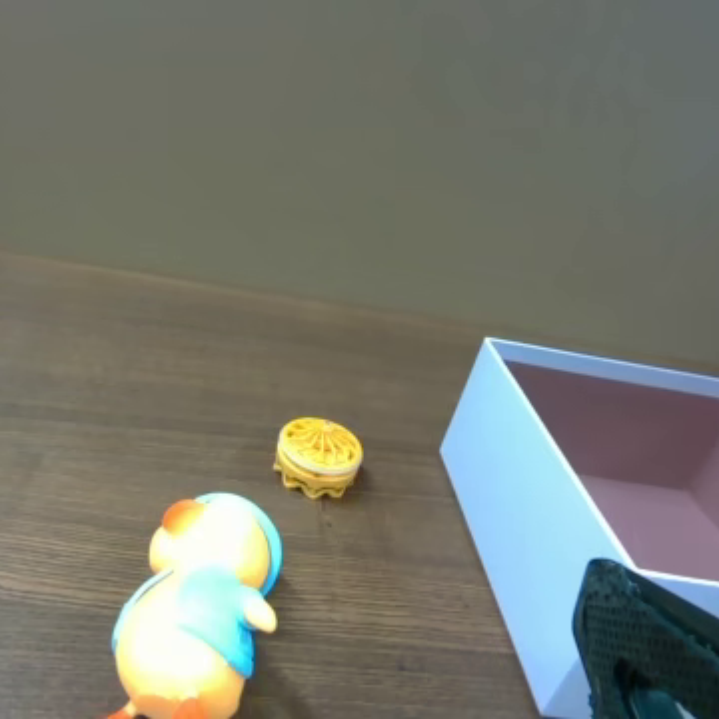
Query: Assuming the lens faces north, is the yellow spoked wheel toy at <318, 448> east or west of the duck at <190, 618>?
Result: east
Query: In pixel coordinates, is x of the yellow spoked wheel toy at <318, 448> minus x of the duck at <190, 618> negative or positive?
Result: positive
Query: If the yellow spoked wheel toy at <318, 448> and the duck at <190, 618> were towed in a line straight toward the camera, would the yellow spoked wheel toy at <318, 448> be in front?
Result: no
